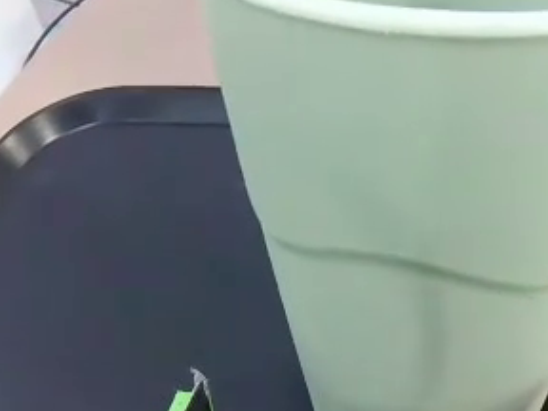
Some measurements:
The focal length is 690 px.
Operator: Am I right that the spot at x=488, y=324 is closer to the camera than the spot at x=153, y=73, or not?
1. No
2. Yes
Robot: 2.
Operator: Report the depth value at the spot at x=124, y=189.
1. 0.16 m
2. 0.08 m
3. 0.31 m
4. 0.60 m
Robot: 3.
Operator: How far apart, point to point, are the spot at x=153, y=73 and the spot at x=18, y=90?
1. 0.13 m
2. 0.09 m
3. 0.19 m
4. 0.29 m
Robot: 2.
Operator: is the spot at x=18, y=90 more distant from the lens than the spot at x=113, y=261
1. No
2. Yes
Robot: 2.
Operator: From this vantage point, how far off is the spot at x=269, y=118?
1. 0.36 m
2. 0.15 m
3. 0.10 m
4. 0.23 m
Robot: 3.
